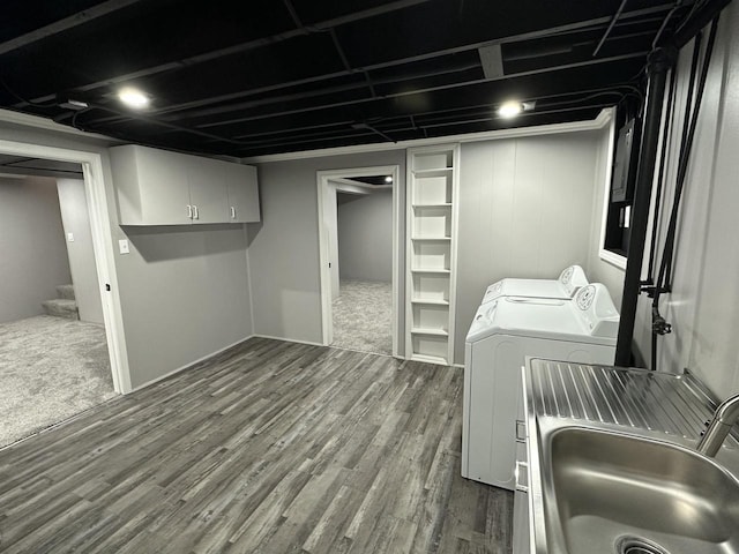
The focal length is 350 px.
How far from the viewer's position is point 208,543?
1.70 metres

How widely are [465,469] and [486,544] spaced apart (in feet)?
1.44

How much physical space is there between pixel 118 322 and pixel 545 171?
4064 mm

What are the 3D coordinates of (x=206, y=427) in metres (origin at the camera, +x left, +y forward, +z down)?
(1.26, 2.66, 1.16)

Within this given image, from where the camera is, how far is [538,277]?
10.6 ft

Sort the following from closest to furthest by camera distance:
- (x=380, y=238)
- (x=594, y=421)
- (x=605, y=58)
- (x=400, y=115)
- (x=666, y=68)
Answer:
(x=594, y=421) < (x=666, y=68) < (x=605, y=58) < (x=400, y=115) < (x=380, y=238)

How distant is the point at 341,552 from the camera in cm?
164

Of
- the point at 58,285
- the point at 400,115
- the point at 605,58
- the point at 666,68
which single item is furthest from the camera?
the point at 58,285

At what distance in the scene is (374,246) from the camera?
8547mm

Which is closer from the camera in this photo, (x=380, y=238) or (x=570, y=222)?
(x=570, y=222)

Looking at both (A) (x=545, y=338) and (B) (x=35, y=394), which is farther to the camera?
(B) (x=35, y=394)

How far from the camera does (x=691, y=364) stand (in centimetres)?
125

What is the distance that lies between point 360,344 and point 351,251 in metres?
4.76

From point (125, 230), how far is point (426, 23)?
302cm

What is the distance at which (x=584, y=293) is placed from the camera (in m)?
2.14

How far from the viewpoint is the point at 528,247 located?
3236 millimetres

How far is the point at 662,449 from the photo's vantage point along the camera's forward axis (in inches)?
38.5

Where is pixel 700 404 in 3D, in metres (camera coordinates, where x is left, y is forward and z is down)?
(-1.07, 1.12, 0.41)

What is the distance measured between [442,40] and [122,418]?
343 cm

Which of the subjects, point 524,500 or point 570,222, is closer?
point 524,500

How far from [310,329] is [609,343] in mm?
3273

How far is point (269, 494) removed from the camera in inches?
78.6

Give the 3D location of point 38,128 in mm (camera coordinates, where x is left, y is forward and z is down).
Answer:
(2446, 2553, -1097)
